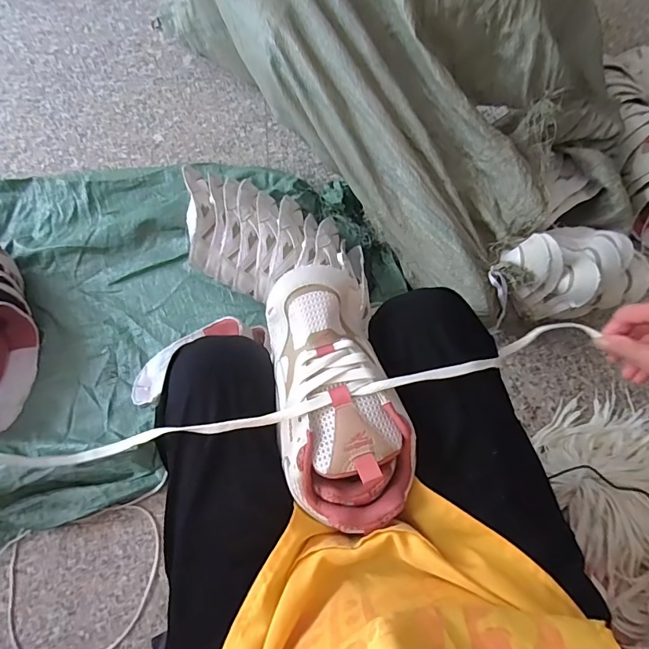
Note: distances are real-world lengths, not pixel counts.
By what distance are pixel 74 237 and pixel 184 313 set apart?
0.817ft

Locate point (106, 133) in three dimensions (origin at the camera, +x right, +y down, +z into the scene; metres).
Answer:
(-0.449, -0.394, 0.900)

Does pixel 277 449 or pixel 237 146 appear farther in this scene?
pixel 237 146

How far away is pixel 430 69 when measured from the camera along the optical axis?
0.651 metres

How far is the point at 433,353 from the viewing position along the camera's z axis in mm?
382

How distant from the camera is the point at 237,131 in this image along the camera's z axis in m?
0.925

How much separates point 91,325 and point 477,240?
682 millimetres

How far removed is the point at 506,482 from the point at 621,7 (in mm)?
1154

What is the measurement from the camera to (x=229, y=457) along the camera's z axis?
34.6cm

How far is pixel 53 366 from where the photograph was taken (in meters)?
0.774

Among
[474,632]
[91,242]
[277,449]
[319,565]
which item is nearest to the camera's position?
[474,632]

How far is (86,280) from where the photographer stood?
810 mm

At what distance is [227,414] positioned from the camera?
35.2 centimetres

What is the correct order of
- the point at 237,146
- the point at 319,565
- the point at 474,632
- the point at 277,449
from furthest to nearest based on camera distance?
the point at 237,146
the point at 277,449
the point at 319,565
the point at 474,632

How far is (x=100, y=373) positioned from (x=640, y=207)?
3.388ft

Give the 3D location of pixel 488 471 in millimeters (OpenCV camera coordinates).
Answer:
(134, 121, 358)

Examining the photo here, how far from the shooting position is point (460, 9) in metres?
0.651

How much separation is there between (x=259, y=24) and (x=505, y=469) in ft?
2.186

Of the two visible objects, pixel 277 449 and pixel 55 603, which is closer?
pixel 277 449

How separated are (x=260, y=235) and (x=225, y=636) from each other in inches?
22.40

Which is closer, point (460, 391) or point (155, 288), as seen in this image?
point (460, 391)

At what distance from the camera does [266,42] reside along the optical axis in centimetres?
64.1

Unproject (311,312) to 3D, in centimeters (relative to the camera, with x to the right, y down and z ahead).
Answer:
(-1.1, -1.1, 37.7)
